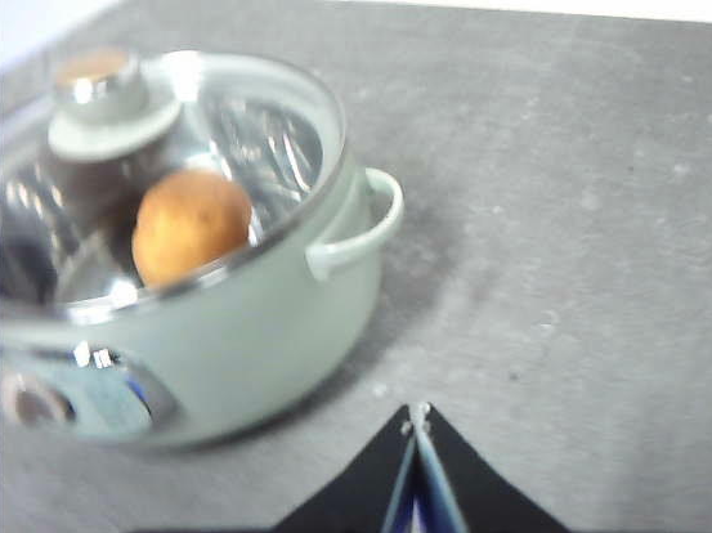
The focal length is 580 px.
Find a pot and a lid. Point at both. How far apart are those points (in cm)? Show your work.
Pot: at (113, 359), depth ≈ 26.9 cm
Lid: at (125, 121), depth ≈ 29.5 cm
Gap across the image ≈ 11.8 cm
Depth gap = 29.5 - 26.9 = 2.6 cm
Straight-line distance = sqrt(gap across the image^2 + depth gap^2) = sqrt(11.8^2 + 2.6^2) = 12.1 cm
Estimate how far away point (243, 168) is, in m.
0.408
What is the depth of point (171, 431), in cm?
31.5
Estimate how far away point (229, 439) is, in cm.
36.2
